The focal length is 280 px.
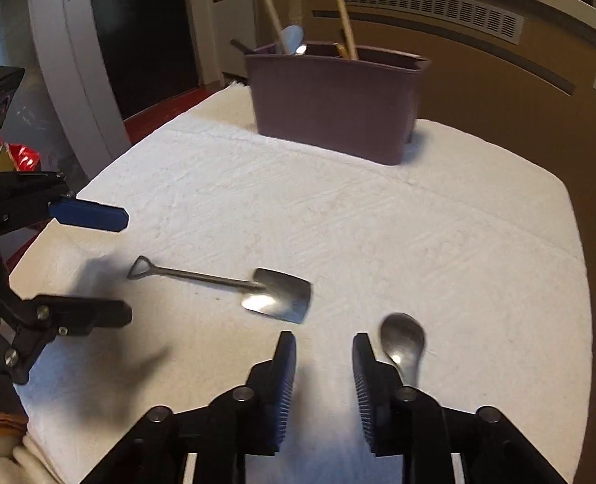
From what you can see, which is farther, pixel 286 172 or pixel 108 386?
pixel 286 172

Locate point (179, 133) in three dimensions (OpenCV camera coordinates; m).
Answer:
(-0.172, -0.158, 0.362)

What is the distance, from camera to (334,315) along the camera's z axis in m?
0.170

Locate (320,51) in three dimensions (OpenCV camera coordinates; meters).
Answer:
(0.021, -0.226, 0.277)

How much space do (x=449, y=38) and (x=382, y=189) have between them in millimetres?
619

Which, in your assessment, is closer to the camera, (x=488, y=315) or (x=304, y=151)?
(x=488, y=315)

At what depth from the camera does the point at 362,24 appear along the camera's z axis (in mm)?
678

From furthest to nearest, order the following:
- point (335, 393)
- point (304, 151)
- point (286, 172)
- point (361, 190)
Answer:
point (304, 151) → point (286, 172) → point (361, 190) → point (335, 393)

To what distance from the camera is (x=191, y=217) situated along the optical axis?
239 millimetres

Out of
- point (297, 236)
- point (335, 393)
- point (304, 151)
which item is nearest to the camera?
point (335, 393)

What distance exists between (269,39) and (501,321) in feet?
3.748

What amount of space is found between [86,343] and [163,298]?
0.079 metres

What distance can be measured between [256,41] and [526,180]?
44.18 inches

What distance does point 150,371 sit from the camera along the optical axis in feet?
0.491

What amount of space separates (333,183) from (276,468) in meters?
0.225

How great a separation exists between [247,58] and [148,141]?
0.673 ft

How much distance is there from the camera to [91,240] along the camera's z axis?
9.30 inches

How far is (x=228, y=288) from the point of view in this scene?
18.8cm

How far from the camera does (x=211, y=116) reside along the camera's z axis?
38.6 cm

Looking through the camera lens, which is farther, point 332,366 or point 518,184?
point 518,184

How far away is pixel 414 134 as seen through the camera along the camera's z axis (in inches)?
12.30

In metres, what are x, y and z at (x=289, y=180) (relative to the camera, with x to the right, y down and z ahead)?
(-0.008, -0.057, 0.259)

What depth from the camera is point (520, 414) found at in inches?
4.27
